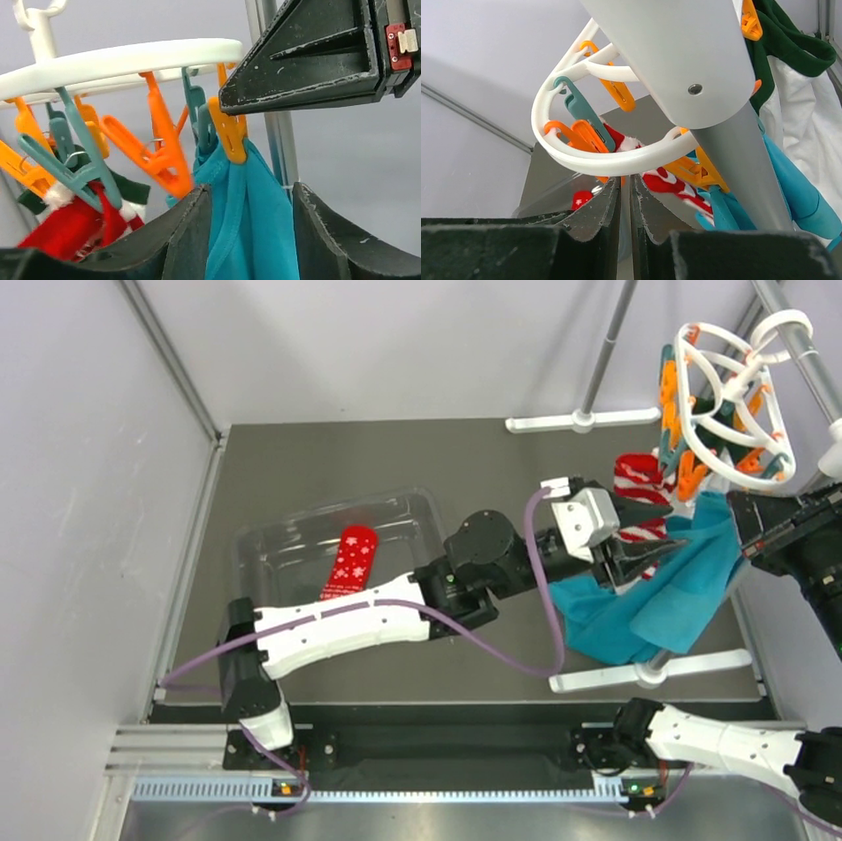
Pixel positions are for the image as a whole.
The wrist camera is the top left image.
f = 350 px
[INFO] fingertip-to-teal peg near [76, 177] distance (metres): 0.097
